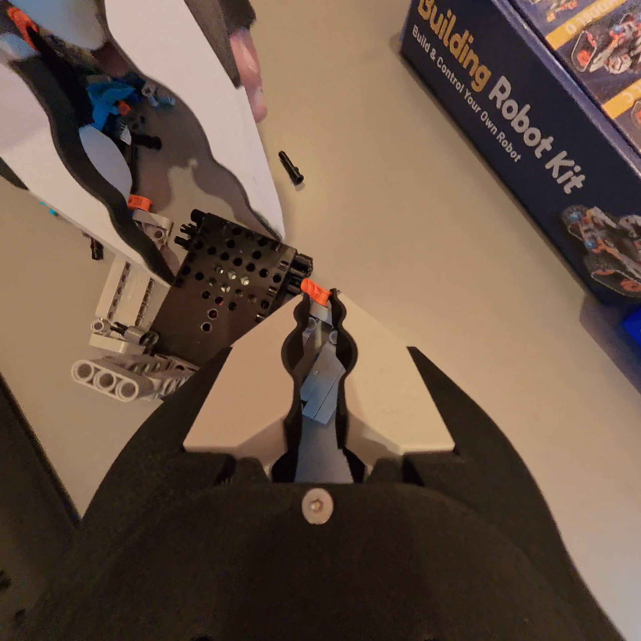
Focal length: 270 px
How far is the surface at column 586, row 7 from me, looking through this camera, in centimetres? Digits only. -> 12.8
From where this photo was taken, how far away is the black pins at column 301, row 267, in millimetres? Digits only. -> 156
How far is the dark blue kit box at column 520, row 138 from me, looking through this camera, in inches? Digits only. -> 6.1
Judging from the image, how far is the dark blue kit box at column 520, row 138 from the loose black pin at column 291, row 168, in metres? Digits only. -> 0.136
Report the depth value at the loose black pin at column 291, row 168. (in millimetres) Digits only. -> 176
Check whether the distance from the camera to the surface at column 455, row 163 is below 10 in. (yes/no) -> yes
